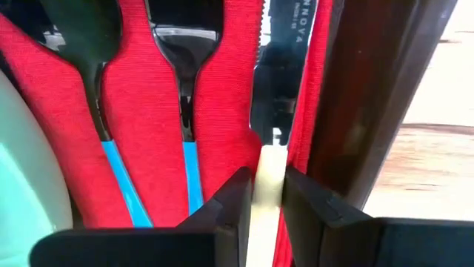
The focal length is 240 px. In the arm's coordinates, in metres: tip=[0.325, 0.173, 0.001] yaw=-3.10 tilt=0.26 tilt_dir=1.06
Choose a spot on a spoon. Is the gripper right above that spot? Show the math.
Spoon: at (89, 37)
Spot straight below the gripper: (266, 176)
Offset right in the image ≈ -0.059 m
Offset up in the image ≈ 0.059 m
Image right, in the arm's axes = (cos(yaw), sin(yaw)) = (cos(-3.10), sin(-3.10)) = (-0.999, -0.042)
Image up, in the arm's axes = (-sin(yaw), cos(yaw)) = (0.042, -0.999)
Move = offset right × image right + offset up × image up = -0.059 × (-0.999, -0.042) + 0.059 × (0.042, -0.999) = (0.061, -0.056) m
Target = tip + move = (0.325, 0.173) + (0.061, -0.056) = (0.386, 0.117) m
Length of the move = √(0.061² + (-0.056)²) = 0.083 m
Lined up (within 0.02 m)? 0.083 ≥ 0.02, so no
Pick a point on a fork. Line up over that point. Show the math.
Fork: at (181, 51)
Spot straight below the gripper: (266, 176)
Offset right in the image ≈ -0.030 m
Offset up in the image ≈ 0.054 m
Image right, in the arm's axes = (cos(yaw), sin(yaw)) = (cos(-3.10), sin(-3.10)) = (-0.999, -0.042)
Image up, in the arm's axes = (-sin(yaw), cos(yaw)) = (0.042, -0.999)
Move = offset right × image right + offset up × image up = -0.030 × (-0.999, -0.042) + 0.054 × (0.042, -0.999) = (0.032, -0.053) m
Target = tip + move = (0.325, 0.173) + (0.032, -0.053) = (0.357, 0.120) m
Length of the move = √(0.032² + (-0.053)²) = 0.062 m
Lined up before the move (within 0.02 m)? 0.062 ≥ 0.02, so no
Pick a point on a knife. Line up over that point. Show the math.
Knife: at (280, 67)
Spot straight below the gripper: (266, 176)
Offset right in the image ≈ 0.003 m
Offset up in the image ≈ 0.051 m
Image right, in the arm's axes = (cos(yaw), sin(yaw)) = (cos(-3.10), sin(-3.10)) = (-0.999, -0.042)
Image up, in the arm's axes = (-sin(yaw), cos(yaw)) = (0.042, -0.999)
Move = offset right × image right + offset up × image up = 0.003 × (-0.999, -0.042) + 0.051 × (0.042, -0.999) = (-0.001, -0.051) m
Target = tip + move = (0.325, 0.173) + (-0.001, -0.051) = (0.324, 0.122) m
Length of the move = √((-0.001)² + (-0.051)²) = 0.051 m
Lined up before the move (within 0.02 m)? 0.051 ≥ 0.02, so no
